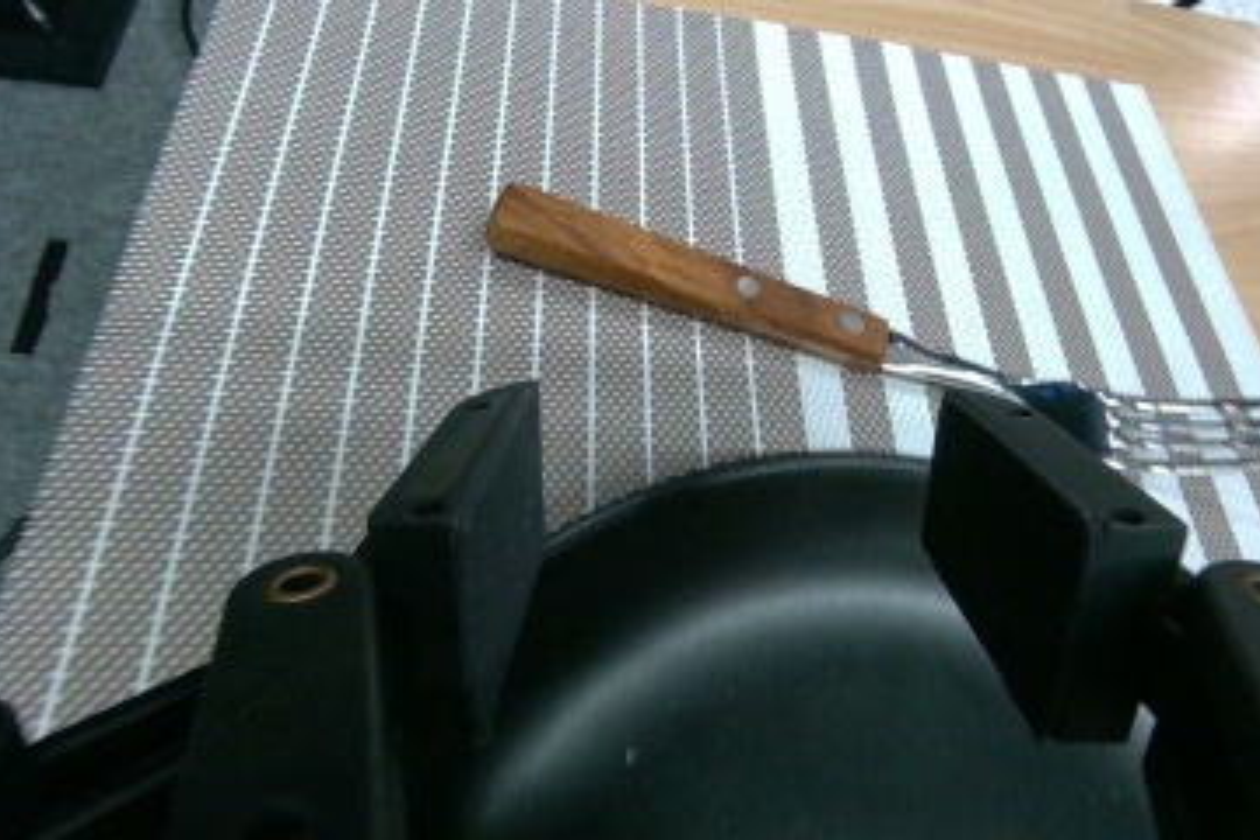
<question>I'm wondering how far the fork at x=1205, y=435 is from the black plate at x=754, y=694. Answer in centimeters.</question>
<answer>15.3 centimeters</answer>
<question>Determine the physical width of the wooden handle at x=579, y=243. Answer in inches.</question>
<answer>0.6 inches</answer>
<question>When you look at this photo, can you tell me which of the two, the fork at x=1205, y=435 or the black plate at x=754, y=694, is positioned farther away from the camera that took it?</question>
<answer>The fork</answer>
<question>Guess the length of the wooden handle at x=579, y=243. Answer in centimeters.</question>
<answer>9.9 centimeters</answer>
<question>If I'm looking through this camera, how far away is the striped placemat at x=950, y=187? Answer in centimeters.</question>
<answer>23.0 centimeters</answer>
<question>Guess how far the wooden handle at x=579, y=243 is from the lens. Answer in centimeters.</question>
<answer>17.5 centimeters</answer>
